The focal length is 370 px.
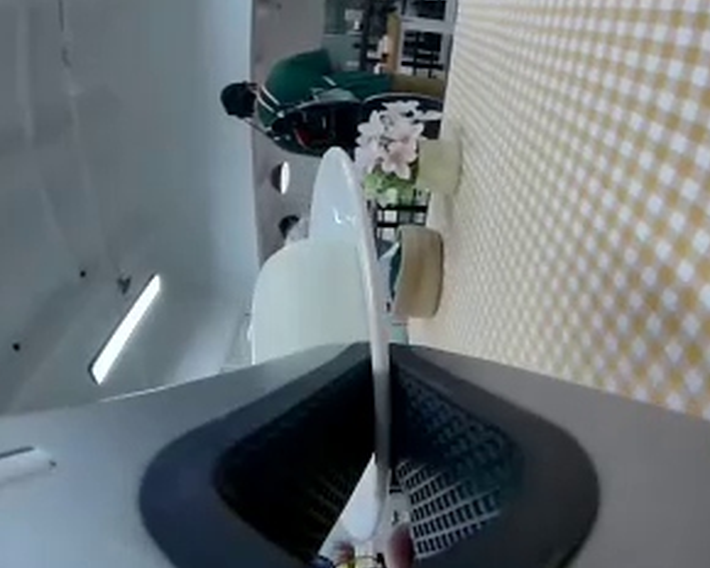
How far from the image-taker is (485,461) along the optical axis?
0.07m

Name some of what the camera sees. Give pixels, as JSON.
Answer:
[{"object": "plate", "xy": [375, 307]}]

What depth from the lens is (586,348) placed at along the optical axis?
25.8 centimetres

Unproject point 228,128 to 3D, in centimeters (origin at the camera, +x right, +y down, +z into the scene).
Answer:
(-139.5, -159.7, 364.5)

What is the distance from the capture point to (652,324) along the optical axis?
18.8 centimetres

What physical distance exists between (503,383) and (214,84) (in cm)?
411.8

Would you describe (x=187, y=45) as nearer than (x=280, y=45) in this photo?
Yes

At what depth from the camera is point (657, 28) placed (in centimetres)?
14.4

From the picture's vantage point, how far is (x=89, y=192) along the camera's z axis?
128.55 inches

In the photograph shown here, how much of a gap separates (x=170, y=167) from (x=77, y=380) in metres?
2.46

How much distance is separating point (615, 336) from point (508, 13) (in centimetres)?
39.7

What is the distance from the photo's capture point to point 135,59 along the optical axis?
3.10 meters

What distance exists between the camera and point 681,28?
0.413ft

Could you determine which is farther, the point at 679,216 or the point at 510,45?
the point at 510,45

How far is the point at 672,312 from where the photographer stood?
171 mm

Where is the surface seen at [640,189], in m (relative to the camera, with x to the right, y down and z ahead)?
(0.178, -0.048, 0.189)

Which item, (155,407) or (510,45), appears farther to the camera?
(510,45)

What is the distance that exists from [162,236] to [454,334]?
468.9 cm
